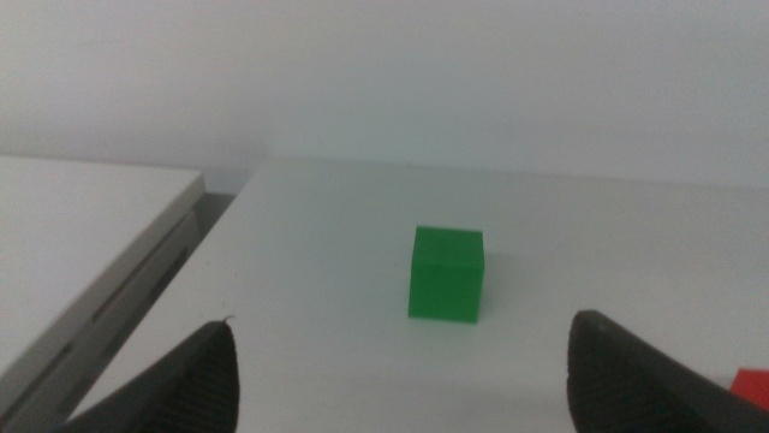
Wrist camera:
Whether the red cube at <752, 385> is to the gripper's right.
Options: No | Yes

Yes

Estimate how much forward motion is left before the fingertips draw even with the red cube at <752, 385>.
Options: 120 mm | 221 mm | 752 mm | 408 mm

120 mm

